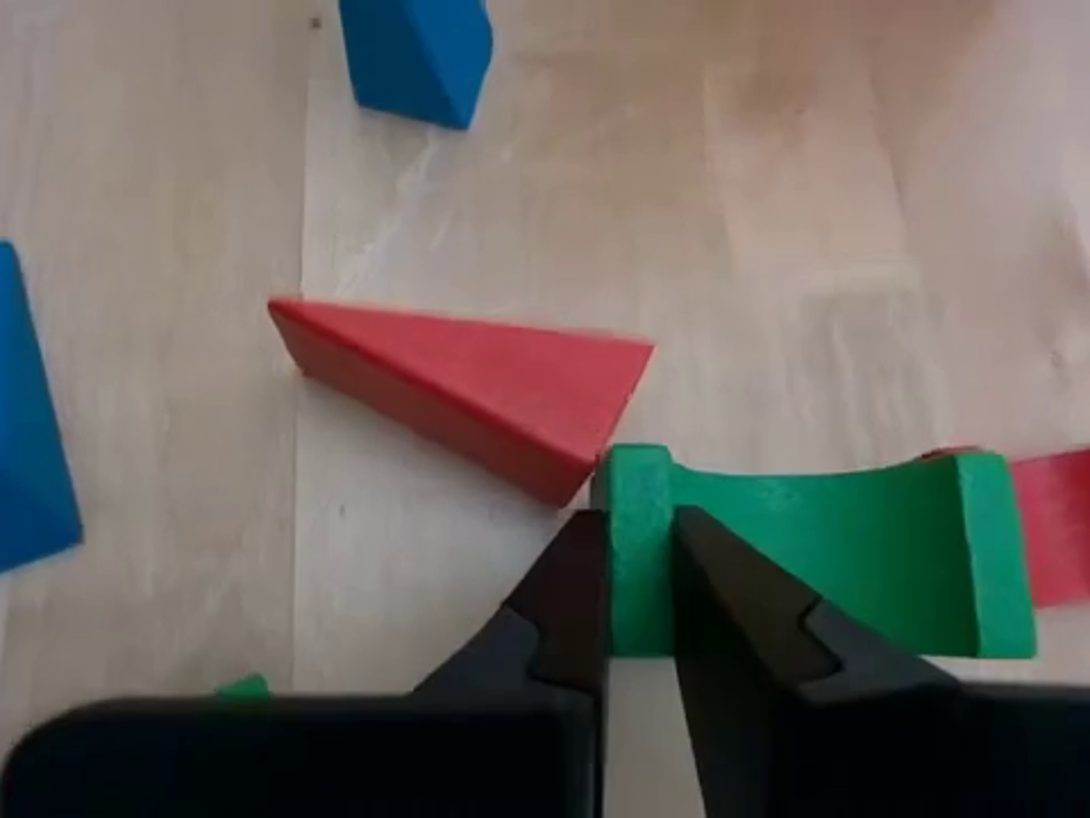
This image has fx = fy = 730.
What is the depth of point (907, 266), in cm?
17.3
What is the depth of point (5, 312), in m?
0.130
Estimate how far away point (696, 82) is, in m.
0.181
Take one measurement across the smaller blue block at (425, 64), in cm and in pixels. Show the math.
Real size: about 3.2 cm
Edges: (348, 64), (489, 64)
Apparent size = 489 - 348 = 141 px
